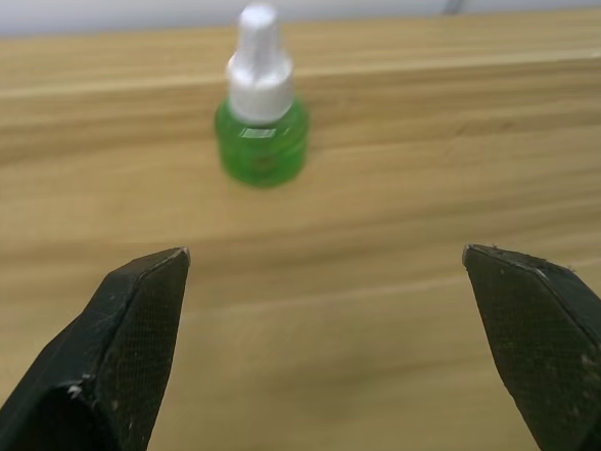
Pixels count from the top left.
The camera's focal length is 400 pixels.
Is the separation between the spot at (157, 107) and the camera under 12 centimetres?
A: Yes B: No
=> B
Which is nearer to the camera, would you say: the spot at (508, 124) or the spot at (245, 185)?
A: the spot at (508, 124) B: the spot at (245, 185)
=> B
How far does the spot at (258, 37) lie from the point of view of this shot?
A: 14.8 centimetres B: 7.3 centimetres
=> A
